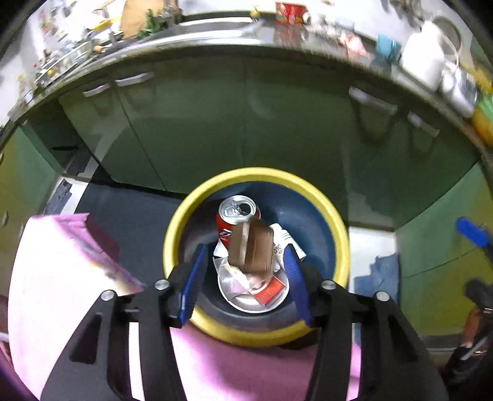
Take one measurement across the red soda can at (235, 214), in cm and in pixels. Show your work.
Real span: about 6.8 cm
Endpoints: (218, 231), (251, 199)
Apparent span = sqrt((251 - 218)^2 + (231 - 199)^2) = 46 px
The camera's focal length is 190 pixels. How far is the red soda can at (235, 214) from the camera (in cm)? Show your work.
Distance = focal length * real span / apparent span = 190 * 6.8 / 46 = 28.1 cm
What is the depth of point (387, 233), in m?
0.895
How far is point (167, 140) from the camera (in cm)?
59.4
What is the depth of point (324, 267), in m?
0.243
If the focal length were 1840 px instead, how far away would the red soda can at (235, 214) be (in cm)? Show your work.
Distance = focal length * real span / apparent span = 1840 * 6.8 / 46 = 272.0 cm
